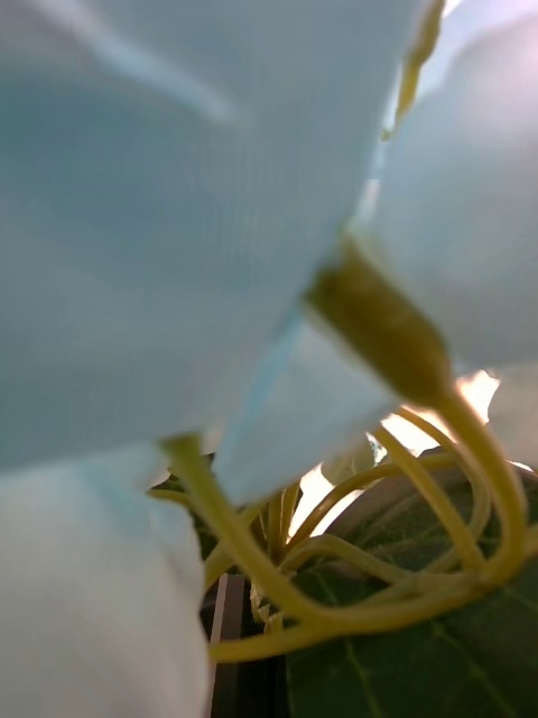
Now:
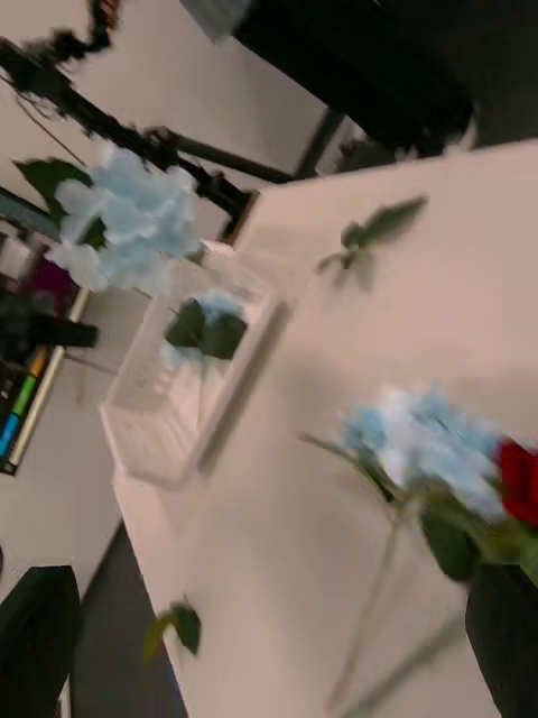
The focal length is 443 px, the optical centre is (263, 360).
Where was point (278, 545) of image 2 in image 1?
out of view
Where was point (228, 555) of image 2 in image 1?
out of view
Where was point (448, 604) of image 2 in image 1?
out of view
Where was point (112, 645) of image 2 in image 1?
out of view
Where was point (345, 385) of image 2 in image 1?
out of view
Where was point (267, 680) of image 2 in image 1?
out of view
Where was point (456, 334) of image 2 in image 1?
out of view
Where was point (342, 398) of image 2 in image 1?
out of view
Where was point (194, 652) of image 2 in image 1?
out of view
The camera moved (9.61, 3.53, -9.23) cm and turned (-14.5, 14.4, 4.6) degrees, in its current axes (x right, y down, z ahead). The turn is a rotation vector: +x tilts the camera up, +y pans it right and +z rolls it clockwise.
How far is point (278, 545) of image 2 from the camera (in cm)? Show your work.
Same point in image 1: out of view, so can't triangulate
Depth ≈ 50.0 cm
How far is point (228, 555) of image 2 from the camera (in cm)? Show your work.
Same point in image 1: out of view, so can't triangulate
Depth ≈ 56.8 cm
